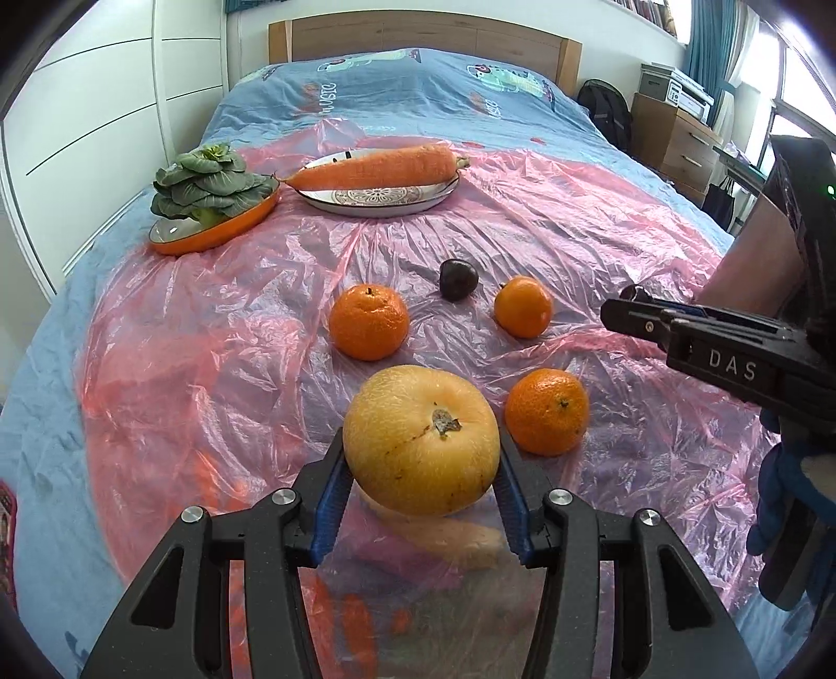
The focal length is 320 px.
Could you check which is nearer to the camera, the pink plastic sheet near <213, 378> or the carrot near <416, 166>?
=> The pink plastic sheet
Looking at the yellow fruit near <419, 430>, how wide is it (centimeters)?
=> Approximately 5 centimeters
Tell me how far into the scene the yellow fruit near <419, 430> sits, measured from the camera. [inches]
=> Approximately 3 inches
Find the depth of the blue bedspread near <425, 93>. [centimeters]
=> Approximately 73 centimeters
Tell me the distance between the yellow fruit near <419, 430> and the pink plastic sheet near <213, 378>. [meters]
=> Approximately 0.13 meters
